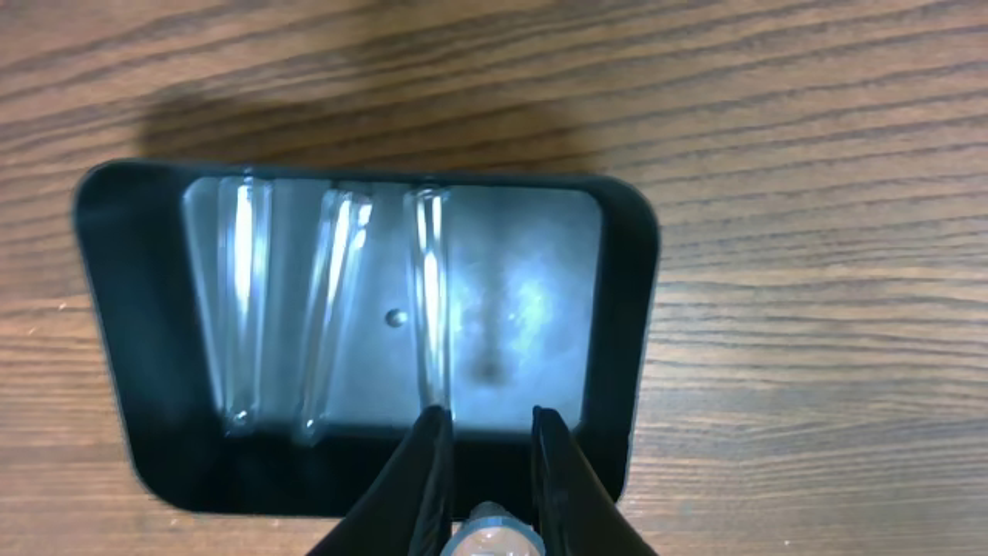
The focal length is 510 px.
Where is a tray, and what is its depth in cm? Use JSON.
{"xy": [625, 311], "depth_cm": 18.4}
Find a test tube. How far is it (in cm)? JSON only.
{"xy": [433, 294], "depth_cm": 20.6}
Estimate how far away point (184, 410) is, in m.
0.204
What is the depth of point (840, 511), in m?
0.239
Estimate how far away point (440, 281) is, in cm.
20.5
